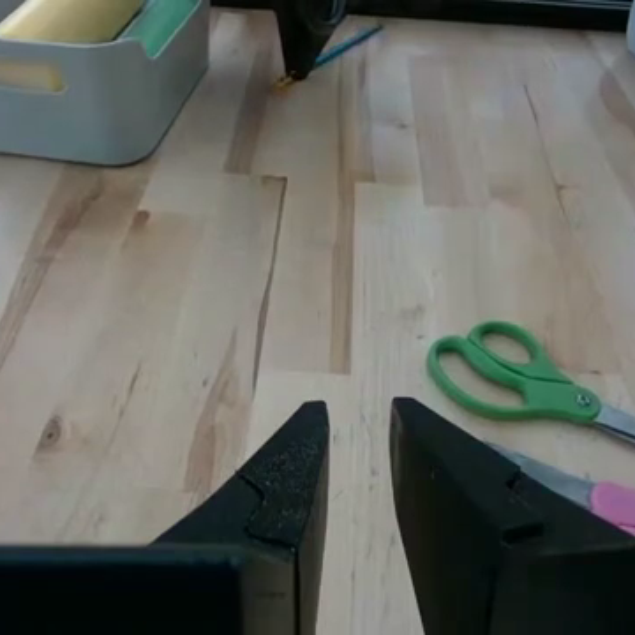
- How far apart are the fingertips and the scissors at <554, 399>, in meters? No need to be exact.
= 0.18
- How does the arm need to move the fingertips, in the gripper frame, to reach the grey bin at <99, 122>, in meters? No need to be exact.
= left by 0.14, up by 0.05 and forward by 0.27
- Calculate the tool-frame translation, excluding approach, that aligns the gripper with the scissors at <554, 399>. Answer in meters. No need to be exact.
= right by 0.10 and down by 0.06
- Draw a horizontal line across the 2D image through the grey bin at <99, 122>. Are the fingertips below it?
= yes
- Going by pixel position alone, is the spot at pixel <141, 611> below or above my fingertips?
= below
